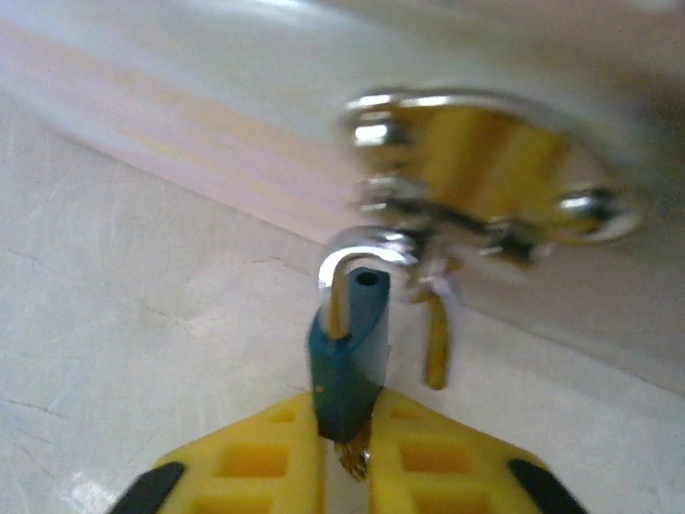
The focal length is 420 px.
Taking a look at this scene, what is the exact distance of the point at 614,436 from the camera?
0.097m

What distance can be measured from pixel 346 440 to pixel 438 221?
0.048m

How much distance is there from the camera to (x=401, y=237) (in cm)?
6.3

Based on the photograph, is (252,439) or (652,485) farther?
(652,485)

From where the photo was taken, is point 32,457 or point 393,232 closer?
point 393,232

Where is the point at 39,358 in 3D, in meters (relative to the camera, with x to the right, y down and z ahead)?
(-0.077, 0.026, 0.108)

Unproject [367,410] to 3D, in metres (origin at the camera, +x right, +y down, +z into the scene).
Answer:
(0.006, 0.030, 0.083)

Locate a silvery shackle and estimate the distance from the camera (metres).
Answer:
[364, 248], 0.064 metres

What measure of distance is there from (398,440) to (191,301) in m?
0.064

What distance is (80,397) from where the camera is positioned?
10.5cm

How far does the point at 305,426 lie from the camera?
2.97 inches

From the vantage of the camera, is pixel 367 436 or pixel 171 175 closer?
pixel 367 436

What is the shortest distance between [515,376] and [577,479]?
26mm

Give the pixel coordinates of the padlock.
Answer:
(348,359)

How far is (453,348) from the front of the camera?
100 millimetres

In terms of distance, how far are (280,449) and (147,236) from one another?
0.070 m

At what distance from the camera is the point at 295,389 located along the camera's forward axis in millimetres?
103

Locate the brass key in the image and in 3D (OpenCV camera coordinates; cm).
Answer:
(353,458), at (0.4, 4.3, 9.0)

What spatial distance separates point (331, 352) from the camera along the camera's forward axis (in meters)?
0.069

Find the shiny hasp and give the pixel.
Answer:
(492, 171)

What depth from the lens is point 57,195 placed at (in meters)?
0.117
